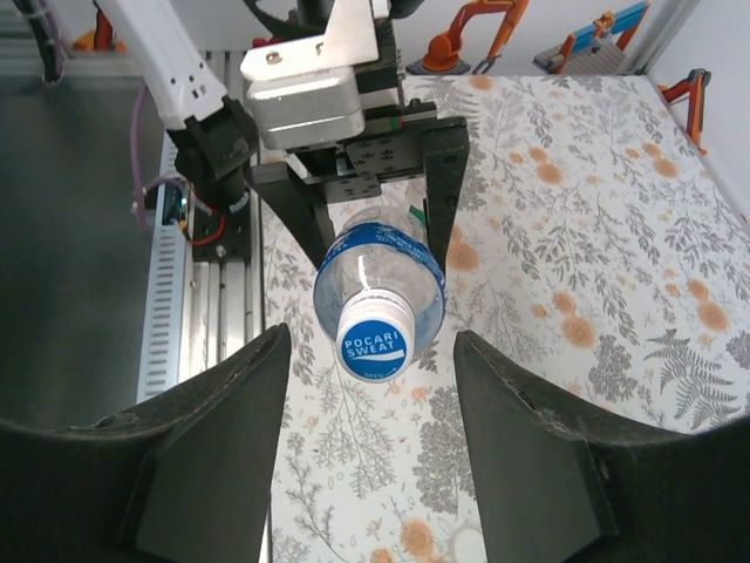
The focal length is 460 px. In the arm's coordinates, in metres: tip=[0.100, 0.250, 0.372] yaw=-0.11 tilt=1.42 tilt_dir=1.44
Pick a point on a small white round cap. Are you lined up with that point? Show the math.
Small white round cap: pixel (465, 542)
Spot straight below the gripper: (364, 369)
Gap right in the image ≈ 0.129 m
Gap up in the image ≈ -0.047 m
Image right, in the arm's axes = (cos(yaw), sin(yaw)) = (cos(-0.11), sin(-0.11)) = (0.994, -0.110)
Image up, in the arm's axes = (-sin(yaw), cos(yaw)) = (0.110, 0.994)
Move = gap right × image right + gap up × image up = 0.129 × (0.994, -0.110) + (-0.047) × (0.110, 0.994) = (0.123, -0.061) m
Target = tip + move = (0.100, 0.250) + (0.123, -0.061) = (0.223, 0.189) m
Distance to move = √(0.123² + (-0.061)²) = 0.137 m
Lined up (within 0.02 m)? 0.137 ≥ 0.02, so no
